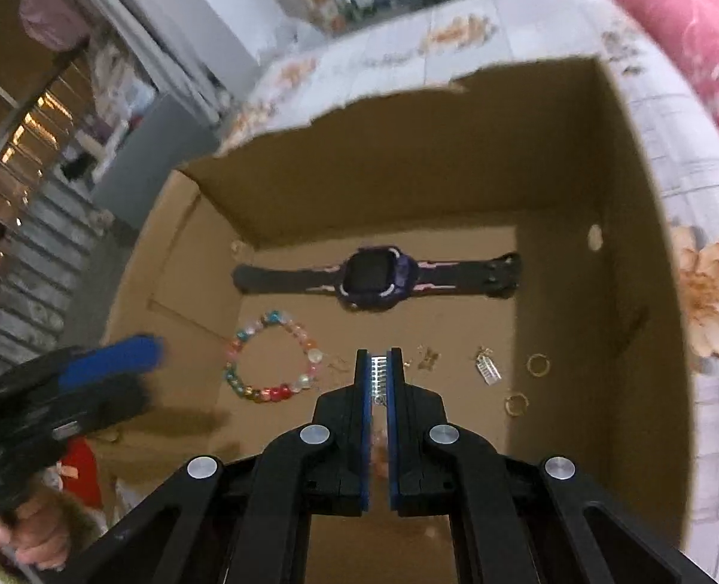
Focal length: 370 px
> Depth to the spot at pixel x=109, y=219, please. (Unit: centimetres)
Approximately 190.8 centimetres
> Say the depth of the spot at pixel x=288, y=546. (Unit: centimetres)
Approximately 5.0 centimetres
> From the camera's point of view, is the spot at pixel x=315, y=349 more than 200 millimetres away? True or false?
True
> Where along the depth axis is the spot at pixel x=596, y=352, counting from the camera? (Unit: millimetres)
Approximately 169 millimetres
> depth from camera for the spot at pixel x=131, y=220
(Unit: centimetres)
Approximately 135.2 centimetres
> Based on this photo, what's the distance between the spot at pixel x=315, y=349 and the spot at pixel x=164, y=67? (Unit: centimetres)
Approximately 181.4 centimetres
